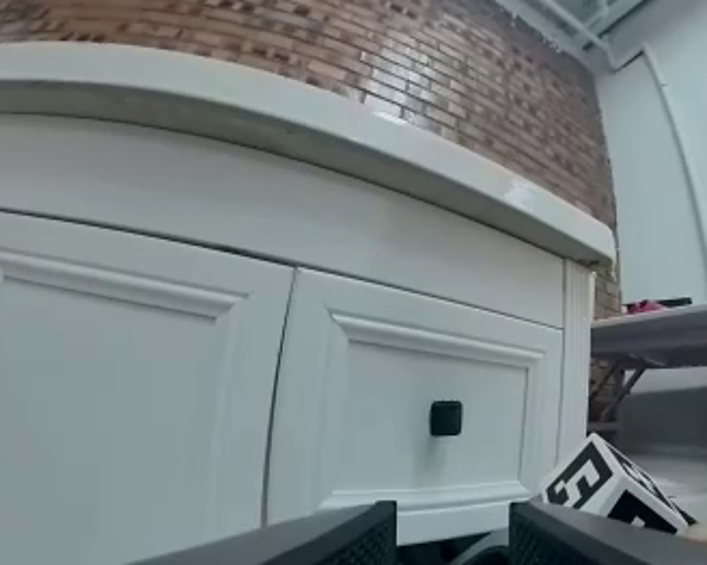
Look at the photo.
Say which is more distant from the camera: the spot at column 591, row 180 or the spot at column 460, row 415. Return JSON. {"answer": "spot at column 591, row 180"}
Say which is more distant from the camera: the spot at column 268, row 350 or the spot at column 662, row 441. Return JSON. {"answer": "spot at column 662, row 441"}
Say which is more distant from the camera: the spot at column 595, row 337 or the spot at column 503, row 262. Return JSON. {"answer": "spot at column 595, row 337"}
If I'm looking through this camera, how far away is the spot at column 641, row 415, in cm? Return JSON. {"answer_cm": 67.9}
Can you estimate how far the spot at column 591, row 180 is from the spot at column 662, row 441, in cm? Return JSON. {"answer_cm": 114.6}
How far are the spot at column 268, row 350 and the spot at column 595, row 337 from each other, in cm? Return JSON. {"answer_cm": 67.3}
